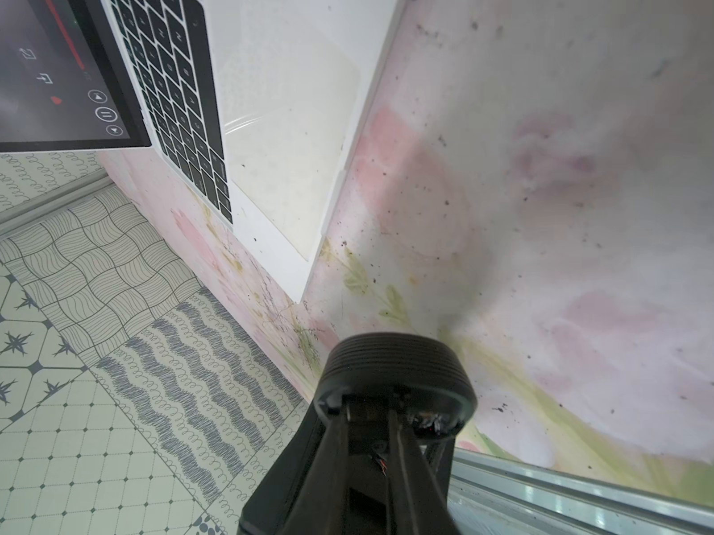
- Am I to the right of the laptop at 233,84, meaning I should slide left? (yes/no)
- Yes.
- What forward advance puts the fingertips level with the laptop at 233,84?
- Around 11.2 cm.
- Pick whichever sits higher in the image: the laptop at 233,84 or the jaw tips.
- The laptop at 233,84.
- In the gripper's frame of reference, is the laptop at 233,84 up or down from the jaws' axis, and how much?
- 9.5 cm up.
